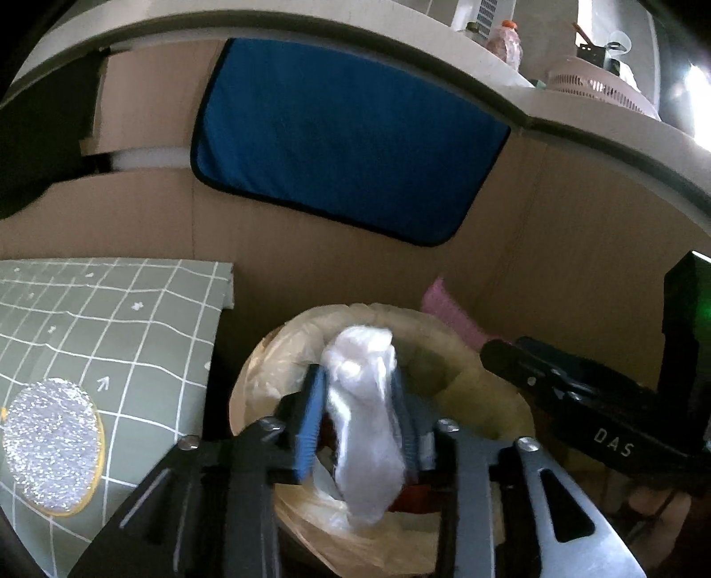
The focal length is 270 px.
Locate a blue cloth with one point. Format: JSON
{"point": [347, 142]}
